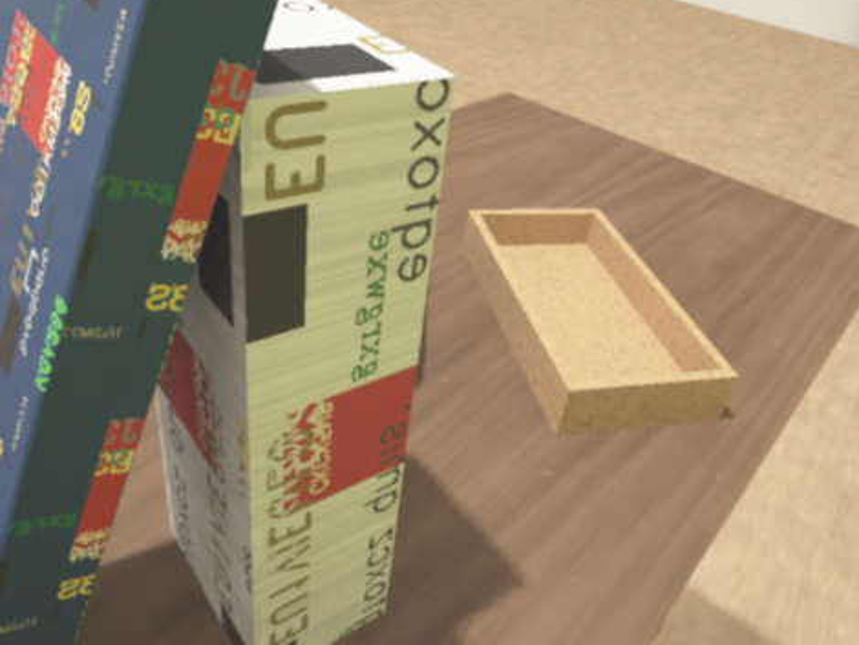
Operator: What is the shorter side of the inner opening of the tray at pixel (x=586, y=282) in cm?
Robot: 6.1
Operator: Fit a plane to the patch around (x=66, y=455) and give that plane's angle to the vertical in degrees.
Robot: 0
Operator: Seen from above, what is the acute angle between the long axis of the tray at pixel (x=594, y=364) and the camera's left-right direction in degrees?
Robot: 77
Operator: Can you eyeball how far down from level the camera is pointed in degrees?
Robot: 36
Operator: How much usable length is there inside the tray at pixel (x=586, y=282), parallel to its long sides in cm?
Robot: 12.2
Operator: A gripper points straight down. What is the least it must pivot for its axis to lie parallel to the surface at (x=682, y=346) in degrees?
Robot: 0
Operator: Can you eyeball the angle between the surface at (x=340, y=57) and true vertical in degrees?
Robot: 90
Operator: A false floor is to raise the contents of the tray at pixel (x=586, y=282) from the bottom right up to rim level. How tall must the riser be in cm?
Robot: 1.8
